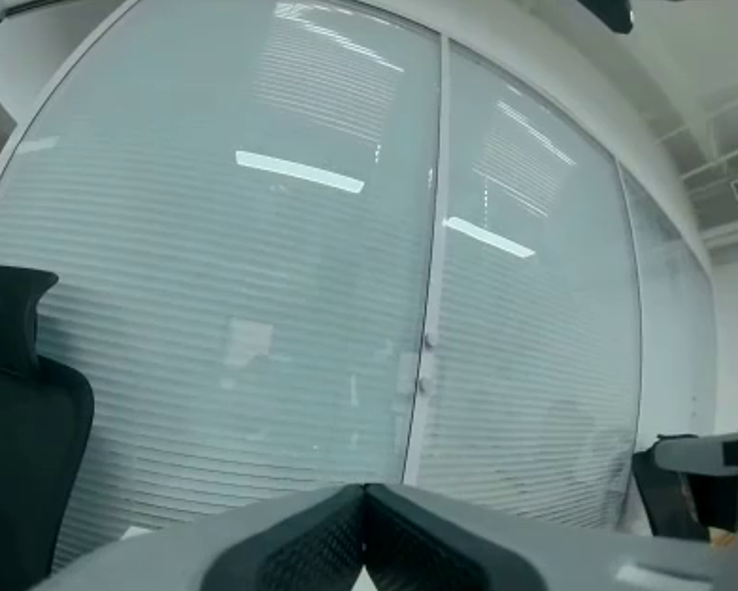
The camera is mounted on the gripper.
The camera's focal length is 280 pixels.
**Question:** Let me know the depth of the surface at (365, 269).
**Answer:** 59.8 cm

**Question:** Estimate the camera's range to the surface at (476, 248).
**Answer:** 70.7 cm

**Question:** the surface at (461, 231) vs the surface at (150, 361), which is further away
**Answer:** the surface at (461, 231)

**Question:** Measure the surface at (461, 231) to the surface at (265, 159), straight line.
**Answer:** 48.4 cm

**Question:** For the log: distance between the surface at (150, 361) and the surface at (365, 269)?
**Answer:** 45.2 cm

